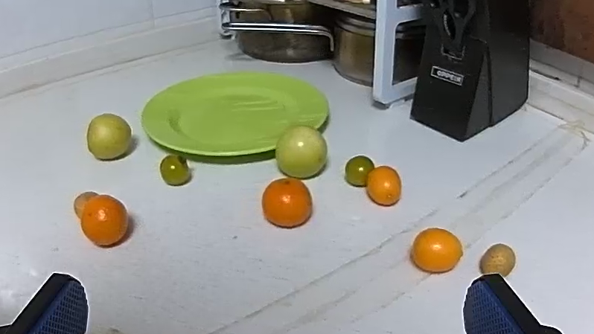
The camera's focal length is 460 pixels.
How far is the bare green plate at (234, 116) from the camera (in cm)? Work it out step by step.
Actual span ≈ 21.8 cm
Edge pixels: (140, 120), (329, 110)
Span in the image = √((329 − 140)² + (120 − 110)²) = 189 px
Depth = focal length × actual span / span in the image = 460 × 21.8 / 189 = 53.1 cm
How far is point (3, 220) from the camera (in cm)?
37.9
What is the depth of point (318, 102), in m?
0.547
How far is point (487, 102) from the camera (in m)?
0.486
